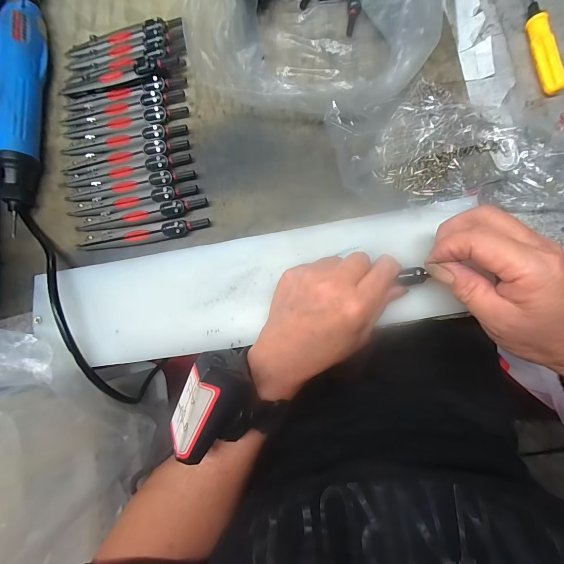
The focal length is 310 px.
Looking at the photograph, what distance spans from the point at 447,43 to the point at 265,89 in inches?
6.73

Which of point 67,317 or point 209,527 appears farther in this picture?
point 67,317

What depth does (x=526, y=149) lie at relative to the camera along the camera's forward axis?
0.850ft

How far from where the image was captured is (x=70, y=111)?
1.031ft

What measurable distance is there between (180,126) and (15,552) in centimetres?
35.0

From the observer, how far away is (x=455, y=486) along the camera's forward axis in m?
0.188

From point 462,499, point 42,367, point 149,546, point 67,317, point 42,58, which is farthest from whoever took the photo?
point 42,58

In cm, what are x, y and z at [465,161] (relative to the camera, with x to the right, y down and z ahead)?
(15.7, -10.3, 26.4)

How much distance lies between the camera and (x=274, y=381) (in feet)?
0.710

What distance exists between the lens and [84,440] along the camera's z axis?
290mm

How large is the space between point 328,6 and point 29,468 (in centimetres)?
47.1

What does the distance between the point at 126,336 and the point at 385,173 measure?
272 mm

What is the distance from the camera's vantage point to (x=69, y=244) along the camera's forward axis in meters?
0.298

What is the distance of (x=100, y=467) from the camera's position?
0.974 ft

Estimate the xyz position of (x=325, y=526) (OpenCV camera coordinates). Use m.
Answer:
(0.025, 0.138, 0.174)

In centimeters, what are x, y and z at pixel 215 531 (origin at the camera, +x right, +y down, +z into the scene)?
(-4.6, 17.2, 21.3)

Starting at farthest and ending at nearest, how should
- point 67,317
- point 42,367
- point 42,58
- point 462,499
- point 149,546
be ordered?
point 42,58, point 67,317, point 42,367, point 149,546, point 462,499

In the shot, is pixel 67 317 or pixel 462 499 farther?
pixel 67 317

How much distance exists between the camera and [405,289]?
0.239m

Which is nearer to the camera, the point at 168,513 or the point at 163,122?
the point at 168,513

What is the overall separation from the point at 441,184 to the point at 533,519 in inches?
9.31

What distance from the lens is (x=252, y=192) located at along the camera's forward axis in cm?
28.7

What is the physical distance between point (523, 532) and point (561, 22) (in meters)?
0.397
